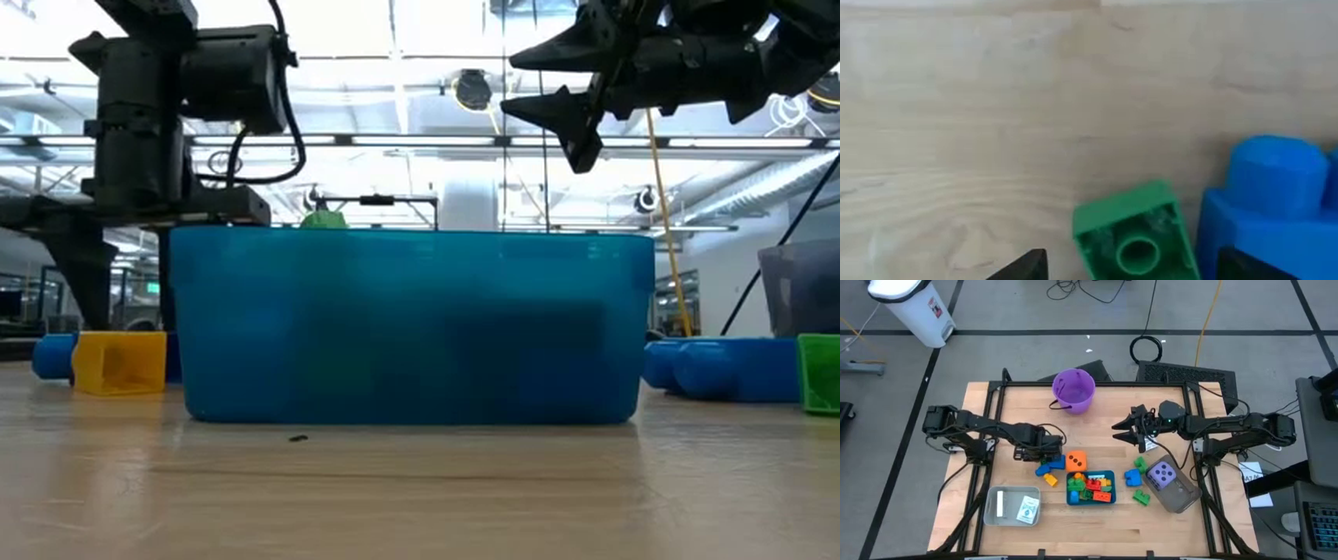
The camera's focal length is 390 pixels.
Which side of the fingers is the green brick near (1135, 248) on, and how far over? Use mm. No need to be exact.
right by 2 mm
Would the gripper still be short of the green brick near (1135, 248) after advancing 20 mm in the direction it points? Answer yes or no.
no
